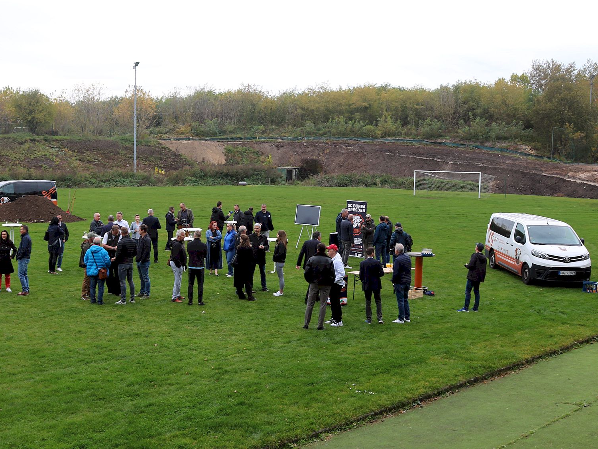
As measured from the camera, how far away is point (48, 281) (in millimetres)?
16277

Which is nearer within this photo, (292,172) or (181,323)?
(181,323)

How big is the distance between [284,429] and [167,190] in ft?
141

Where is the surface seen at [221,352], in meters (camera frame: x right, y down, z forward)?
(-1.43, 2.34, 10.69)

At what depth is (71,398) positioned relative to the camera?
27.8 ft

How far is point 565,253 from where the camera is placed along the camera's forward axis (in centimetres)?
1675

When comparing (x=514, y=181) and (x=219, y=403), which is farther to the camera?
(x=514, y=181)

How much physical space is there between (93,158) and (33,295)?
60295mm

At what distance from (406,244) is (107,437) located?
1124 cm

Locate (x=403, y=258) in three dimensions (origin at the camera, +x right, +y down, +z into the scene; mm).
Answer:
(2236, 725, 12523)

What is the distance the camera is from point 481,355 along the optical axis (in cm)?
1096

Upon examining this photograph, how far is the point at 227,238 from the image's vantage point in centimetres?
1731

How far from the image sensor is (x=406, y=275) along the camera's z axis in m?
12.4

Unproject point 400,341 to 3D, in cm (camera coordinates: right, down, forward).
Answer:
(200, 231, 1162)

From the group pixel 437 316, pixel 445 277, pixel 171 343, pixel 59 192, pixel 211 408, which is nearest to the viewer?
pixel 211 408

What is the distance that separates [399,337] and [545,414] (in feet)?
12.3

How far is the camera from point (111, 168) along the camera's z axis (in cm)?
6964

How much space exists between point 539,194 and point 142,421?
5446 centimetres

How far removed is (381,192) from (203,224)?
26.7 metres

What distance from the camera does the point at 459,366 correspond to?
10.4 meters

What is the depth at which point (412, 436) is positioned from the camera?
779 cm

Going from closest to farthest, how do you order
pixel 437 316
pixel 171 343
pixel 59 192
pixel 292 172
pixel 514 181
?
pixel 171 343, pixel 437 316, pixel 59 192, pixel 514 181, pixel 292 172

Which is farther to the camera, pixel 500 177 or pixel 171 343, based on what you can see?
pixel 500 177
